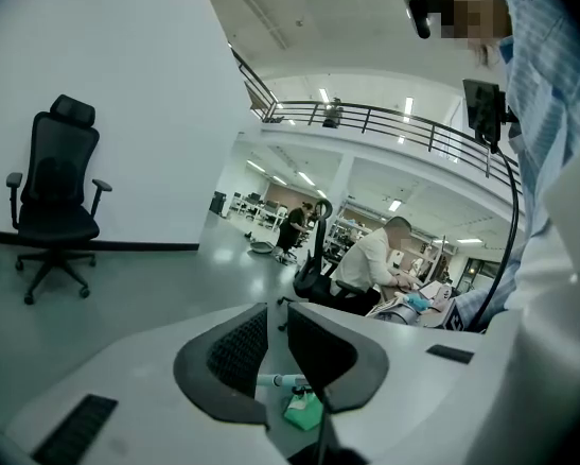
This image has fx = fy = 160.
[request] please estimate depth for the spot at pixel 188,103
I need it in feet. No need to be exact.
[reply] 3 ft
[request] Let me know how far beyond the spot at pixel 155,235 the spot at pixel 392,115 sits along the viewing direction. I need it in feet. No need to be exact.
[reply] 3 ft
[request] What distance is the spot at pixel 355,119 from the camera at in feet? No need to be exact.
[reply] 8 ft
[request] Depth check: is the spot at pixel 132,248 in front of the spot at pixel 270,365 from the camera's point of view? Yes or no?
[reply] no
